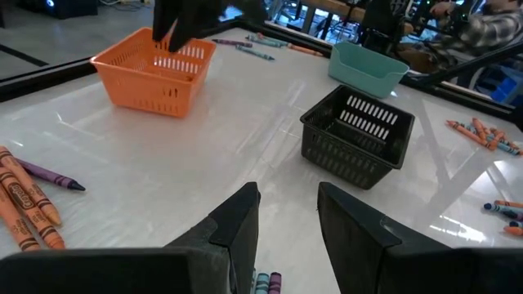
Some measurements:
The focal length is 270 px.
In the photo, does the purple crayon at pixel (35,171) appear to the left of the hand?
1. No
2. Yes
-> 2. Yes
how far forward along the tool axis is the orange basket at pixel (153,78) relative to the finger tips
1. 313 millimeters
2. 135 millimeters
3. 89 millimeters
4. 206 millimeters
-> 4. 206 millimeters
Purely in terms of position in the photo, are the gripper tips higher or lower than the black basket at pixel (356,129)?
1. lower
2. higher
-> 1. lower
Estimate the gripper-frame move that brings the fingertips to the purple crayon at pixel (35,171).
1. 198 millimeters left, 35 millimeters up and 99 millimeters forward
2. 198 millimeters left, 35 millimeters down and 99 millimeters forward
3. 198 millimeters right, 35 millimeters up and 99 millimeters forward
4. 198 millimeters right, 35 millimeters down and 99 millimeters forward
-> 2. 198 millimeters left, 35 millimeters down and 99 millimeters forward
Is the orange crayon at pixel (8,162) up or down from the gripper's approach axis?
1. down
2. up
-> 1. down
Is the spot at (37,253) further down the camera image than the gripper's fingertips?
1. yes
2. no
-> 1. yes
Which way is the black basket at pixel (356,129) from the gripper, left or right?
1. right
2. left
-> 1. right
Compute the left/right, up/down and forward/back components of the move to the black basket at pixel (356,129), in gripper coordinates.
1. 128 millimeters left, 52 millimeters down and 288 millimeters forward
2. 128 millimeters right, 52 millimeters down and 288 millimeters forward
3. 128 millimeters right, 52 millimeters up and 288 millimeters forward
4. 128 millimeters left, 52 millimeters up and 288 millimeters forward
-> 2. 128 millimeters right, 52 millimeters down and 288 millimeters forward
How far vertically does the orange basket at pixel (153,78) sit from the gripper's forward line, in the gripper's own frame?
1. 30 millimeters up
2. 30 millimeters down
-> 1. 30 millimeters up
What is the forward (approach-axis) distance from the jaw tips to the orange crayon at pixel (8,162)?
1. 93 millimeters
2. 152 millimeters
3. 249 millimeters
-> 1. 93 millimeters
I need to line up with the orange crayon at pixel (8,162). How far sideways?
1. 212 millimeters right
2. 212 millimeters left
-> 2. 212 millimeters left
